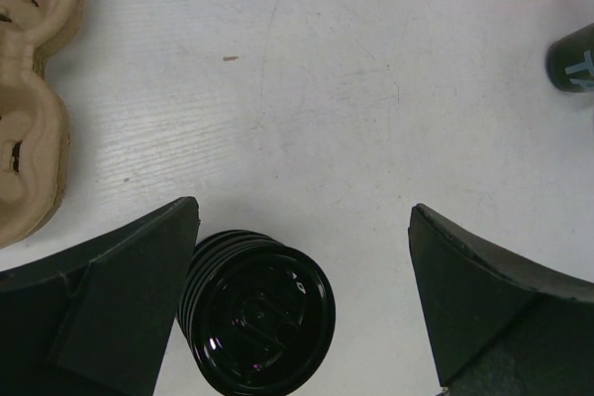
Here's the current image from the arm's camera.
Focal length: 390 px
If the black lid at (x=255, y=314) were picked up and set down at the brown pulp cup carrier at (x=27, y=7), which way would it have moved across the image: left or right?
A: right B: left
B
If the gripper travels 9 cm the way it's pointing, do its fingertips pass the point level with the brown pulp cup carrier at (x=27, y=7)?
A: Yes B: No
B
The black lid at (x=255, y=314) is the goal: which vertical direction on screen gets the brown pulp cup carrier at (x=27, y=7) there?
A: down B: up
A
